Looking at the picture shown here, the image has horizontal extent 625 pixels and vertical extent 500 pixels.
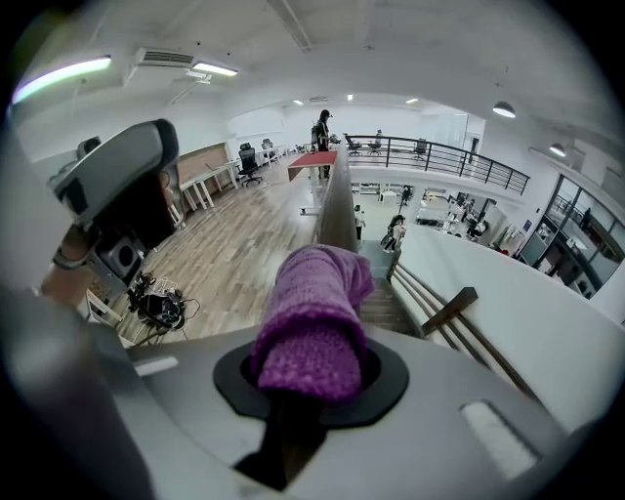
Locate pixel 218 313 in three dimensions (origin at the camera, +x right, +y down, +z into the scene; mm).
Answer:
(-907, 620, 1115)

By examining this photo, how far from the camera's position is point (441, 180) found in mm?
3335

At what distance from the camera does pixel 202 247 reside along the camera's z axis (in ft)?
6.125

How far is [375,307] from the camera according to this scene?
2634 mm

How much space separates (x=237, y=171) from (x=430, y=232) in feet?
17.052

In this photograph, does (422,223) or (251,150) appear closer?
(251,150)

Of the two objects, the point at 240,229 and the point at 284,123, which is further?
the point at 284,123

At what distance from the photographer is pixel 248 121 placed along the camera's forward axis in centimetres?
421.3

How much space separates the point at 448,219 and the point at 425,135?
4.420m

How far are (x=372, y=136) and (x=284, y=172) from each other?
2887mm

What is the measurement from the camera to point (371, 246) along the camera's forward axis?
16.732ft

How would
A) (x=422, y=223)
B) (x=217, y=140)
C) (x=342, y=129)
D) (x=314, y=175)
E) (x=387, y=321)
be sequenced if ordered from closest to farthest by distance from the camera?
1. (x=314, y=175)
2. (x=387, y=321)
3. (x=217, y=140)
4. (x=422, y=223)
5. (x=342, y=129)

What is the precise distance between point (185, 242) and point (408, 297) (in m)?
4.265

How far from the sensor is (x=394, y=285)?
10.657 ft

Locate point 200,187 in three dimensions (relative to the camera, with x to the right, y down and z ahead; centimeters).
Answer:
(-314.9, -155.2, 317.5)

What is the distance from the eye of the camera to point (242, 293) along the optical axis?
128.1 centimetres

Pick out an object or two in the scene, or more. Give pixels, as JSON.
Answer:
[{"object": "handrail", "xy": [336, 200]}, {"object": "cloth", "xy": [313, 313]}]

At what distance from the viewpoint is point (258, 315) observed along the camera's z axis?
1.108m
